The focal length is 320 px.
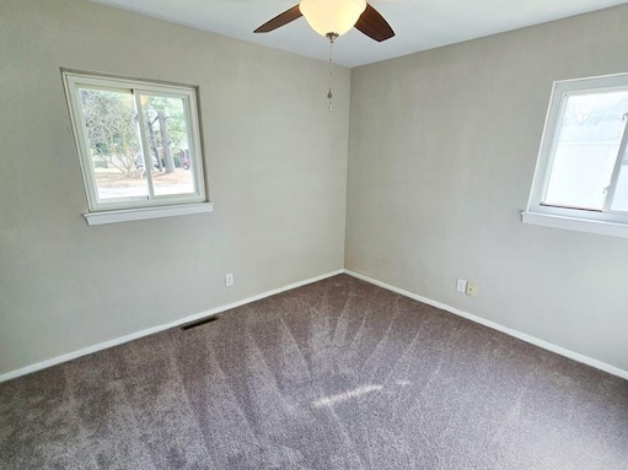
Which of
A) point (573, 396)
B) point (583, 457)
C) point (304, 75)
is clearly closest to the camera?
point (583, 457)

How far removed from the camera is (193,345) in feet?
7.86

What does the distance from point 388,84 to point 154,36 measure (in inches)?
80.1

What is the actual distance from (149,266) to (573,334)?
10.6 feet

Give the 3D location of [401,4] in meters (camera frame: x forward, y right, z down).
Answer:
(1.97, 0.51, -1.34)

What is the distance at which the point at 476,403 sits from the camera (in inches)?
73.6

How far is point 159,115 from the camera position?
7.91ft

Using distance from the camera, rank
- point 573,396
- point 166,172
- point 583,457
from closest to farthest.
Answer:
point 583,457 → point 573,396 → point 166,172

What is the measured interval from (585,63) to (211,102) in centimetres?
255

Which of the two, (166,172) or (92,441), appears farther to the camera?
(166,172)

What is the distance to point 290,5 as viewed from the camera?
203 centimetres

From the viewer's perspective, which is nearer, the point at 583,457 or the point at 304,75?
the point at 583,457

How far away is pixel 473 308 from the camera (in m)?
2.84

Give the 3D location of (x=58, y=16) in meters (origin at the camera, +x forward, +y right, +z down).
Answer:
(1.91, -1.49, -1.26)

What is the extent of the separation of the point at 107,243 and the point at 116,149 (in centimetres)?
67

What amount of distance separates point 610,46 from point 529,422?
226 centimetres

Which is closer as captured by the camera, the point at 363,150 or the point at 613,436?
the point at 613,436

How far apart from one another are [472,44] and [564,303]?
81.6 inches

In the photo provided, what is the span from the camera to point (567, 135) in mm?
2278

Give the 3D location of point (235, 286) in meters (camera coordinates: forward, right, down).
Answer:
(3.02, -0.77, 0.51)

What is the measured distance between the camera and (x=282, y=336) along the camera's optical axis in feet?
8.33

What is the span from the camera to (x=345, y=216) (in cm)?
385

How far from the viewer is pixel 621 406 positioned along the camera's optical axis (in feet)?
6.06
